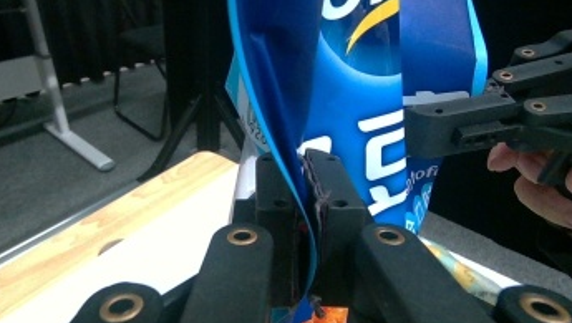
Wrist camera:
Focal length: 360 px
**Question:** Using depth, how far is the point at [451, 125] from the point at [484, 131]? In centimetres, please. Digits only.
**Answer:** 1.3

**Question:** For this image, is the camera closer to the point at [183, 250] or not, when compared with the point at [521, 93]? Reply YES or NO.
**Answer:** NO.

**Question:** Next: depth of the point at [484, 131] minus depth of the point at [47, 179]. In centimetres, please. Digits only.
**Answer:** -124.1

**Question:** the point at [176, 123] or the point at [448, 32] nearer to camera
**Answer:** point at [448, 32]

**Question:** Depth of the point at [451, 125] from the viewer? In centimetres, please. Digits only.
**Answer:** 14.8

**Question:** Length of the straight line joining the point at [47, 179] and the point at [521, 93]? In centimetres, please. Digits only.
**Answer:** 162.9

